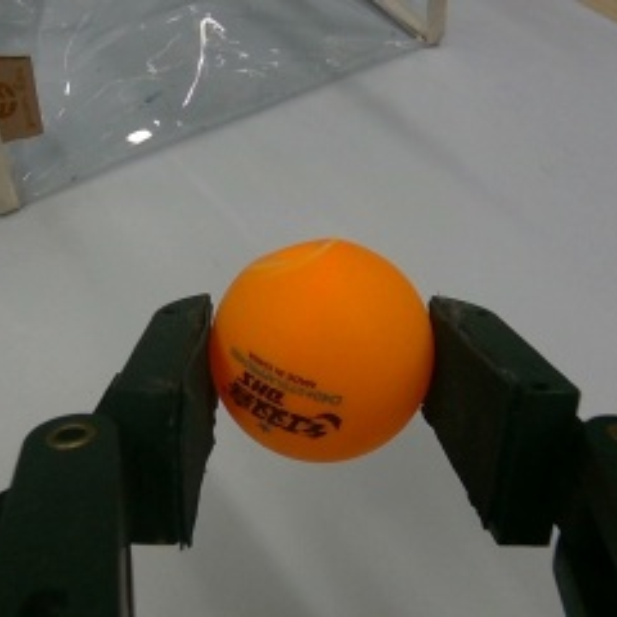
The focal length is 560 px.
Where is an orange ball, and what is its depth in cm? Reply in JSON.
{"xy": [322, 340], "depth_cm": 7.2}
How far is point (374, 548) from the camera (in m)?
0.162
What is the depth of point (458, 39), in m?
0.314
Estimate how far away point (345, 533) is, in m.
0.164
